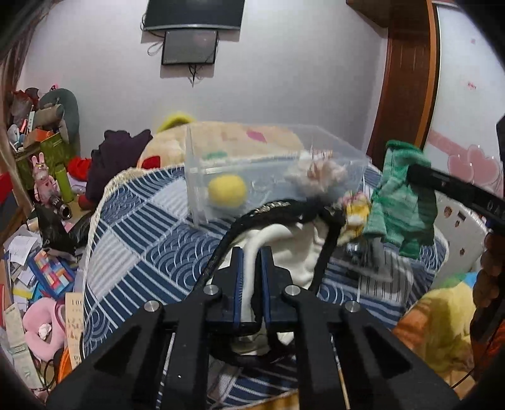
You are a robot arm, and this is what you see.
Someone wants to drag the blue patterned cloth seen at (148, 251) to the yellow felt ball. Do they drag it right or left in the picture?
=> right
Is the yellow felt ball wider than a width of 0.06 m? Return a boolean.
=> False
